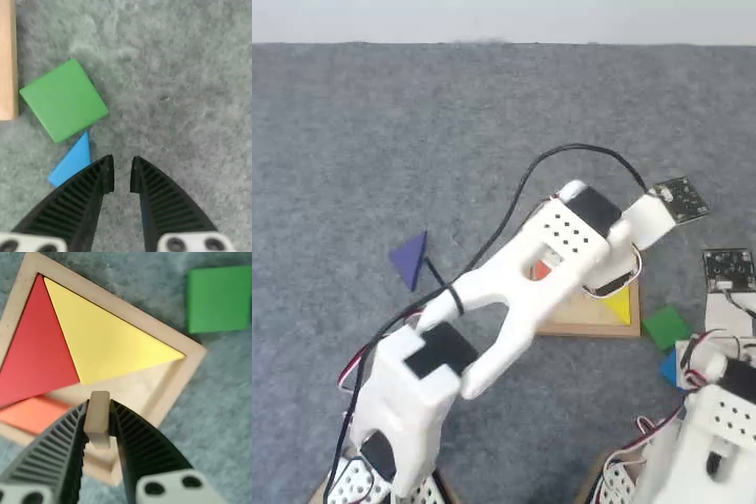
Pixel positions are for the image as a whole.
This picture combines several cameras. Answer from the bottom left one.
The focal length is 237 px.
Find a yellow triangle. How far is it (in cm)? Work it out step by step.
Pixel: (103, 340)
Edges: (79, 379), (114, 316)
Apparent size = sqrt((114 - 79)^2 + (379 - 316)^2) = 72 px
Real size: about 4.6 cm
Depth = focal length * real size / apparent size = 237 * 4.6 / 72 = 15.1 cm
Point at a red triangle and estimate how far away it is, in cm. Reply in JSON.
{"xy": [35, 365], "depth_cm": 15.3}
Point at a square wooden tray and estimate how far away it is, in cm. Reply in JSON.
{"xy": [124, 313], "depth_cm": 14.3}
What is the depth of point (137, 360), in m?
0.151
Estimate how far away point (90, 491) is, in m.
0.196
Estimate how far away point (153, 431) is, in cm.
10.3
